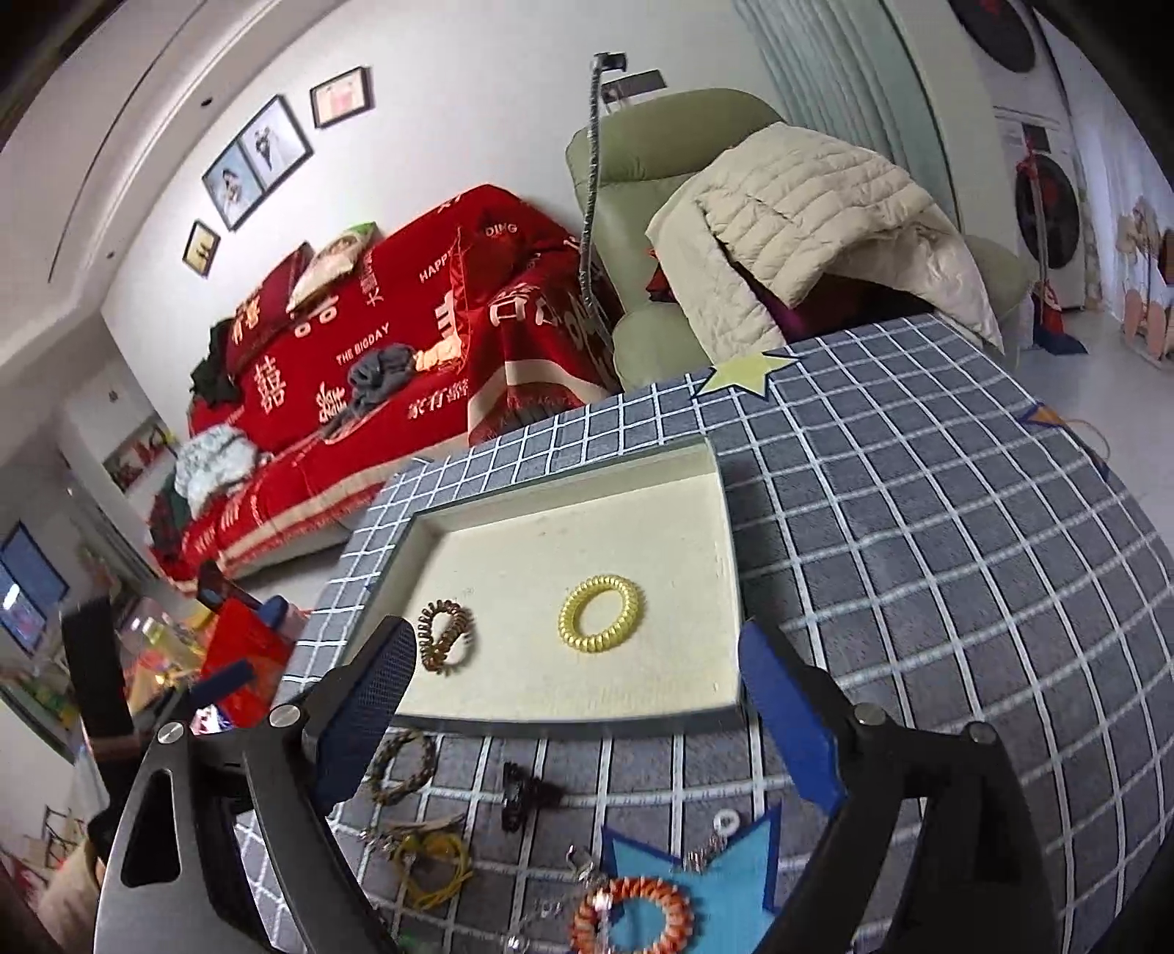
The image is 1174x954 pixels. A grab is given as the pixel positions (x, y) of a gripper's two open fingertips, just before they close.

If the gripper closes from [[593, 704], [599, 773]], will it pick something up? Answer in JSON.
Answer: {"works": true}

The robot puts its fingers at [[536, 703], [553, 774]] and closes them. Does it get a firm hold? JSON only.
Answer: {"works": true}

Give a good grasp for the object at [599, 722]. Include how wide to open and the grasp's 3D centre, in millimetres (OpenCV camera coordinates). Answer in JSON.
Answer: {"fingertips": [[533, 758], [539, 717]], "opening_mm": 26, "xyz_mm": [-21, 132, 229]}

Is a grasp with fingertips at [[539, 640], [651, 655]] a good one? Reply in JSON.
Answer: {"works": false, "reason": "slips"}

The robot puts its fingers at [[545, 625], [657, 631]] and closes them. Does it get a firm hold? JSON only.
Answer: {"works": true}

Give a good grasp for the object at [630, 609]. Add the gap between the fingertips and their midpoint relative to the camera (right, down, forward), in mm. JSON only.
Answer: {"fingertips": [[552, 649], [651, 584]], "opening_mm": 77, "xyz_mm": [18, 74, 284]}

